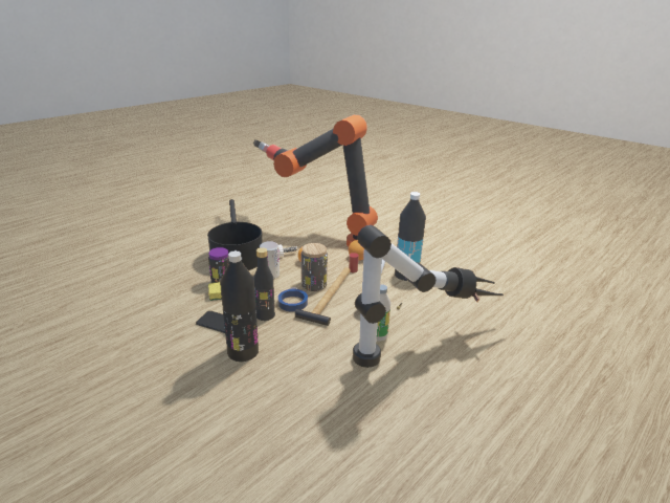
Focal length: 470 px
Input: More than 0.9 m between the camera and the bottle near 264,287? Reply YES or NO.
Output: YES.
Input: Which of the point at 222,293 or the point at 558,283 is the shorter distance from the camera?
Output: The point at 222,293.
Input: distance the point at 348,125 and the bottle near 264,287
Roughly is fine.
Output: About 0.7 m.
